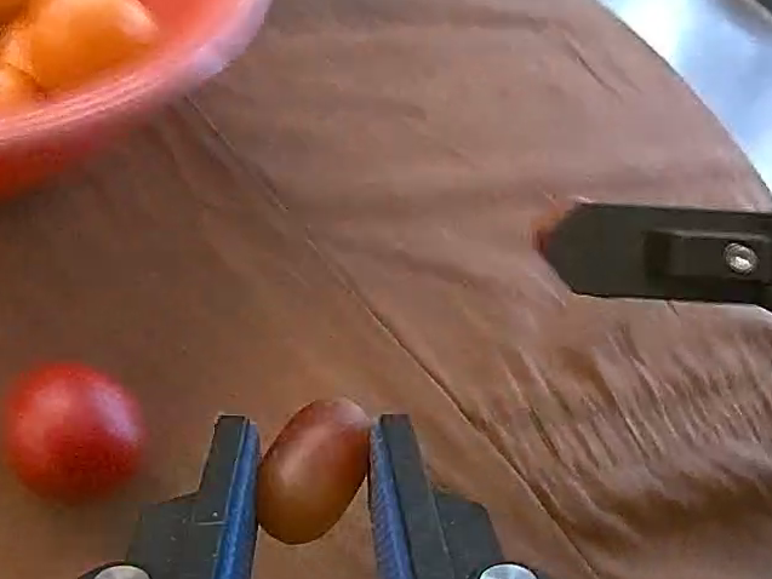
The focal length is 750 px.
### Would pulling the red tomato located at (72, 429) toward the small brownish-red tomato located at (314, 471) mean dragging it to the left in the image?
No.

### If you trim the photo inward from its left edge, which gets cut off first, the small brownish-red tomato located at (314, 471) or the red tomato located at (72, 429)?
The red tomato.

